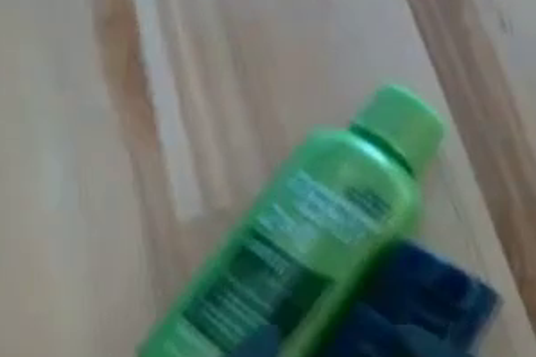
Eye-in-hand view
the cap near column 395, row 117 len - 2.1 cm.
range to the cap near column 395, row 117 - 14.5 cm.
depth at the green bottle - 13.9 cm.
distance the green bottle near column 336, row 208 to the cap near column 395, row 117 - 2.8 cm.
